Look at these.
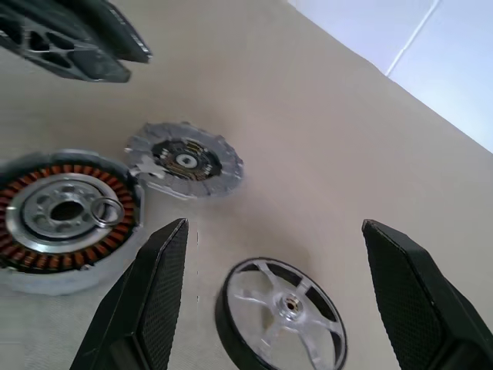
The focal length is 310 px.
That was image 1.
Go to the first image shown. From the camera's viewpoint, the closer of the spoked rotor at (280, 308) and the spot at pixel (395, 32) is the spoked rotor at (280, 308).
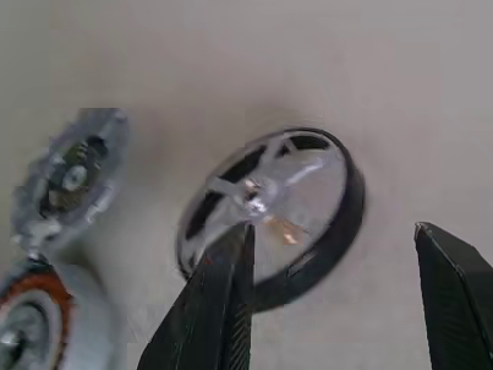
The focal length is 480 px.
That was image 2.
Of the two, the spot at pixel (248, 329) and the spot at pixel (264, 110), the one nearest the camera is the spot at pixel (248, 329).
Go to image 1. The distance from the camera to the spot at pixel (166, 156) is 0.238 meters.
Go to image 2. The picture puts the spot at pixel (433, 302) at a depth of 0.088 meters.
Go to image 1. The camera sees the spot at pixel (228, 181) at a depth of 0.234 meters.
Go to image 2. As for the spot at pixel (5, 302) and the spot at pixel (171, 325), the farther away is the spot at pixel (5, 302).
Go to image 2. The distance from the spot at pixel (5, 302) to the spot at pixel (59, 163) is 0.078 meters.
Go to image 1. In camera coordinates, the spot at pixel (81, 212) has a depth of 0.183 meters.
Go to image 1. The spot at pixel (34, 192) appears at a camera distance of 0.183 meters.
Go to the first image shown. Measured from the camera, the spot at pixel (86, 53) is 0.125 meters away.
